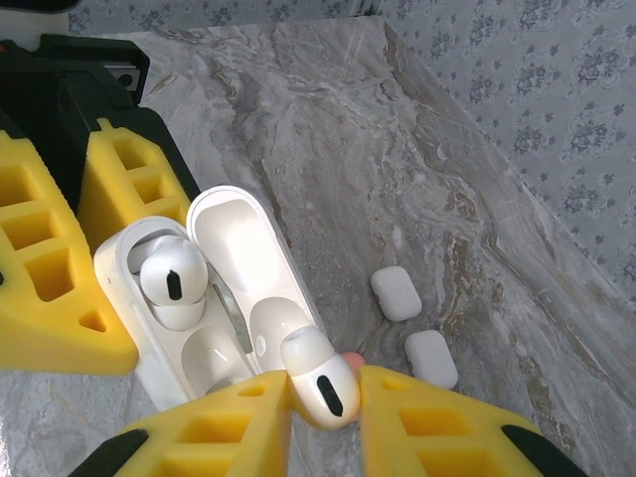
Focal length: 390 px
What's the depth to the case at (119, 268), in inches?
Somewhere near 3.4 in.
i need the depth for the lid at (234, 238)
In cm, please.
I'd estimate 10.2 cm.
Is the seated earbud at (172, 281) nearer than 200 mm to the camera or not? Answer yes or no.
Yes
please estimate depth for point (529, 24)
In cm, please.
About 53.0 cm.
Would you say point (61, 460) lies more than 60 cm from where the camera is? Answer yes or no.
No
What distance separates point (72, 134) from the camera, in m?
0.115 m from the camera.
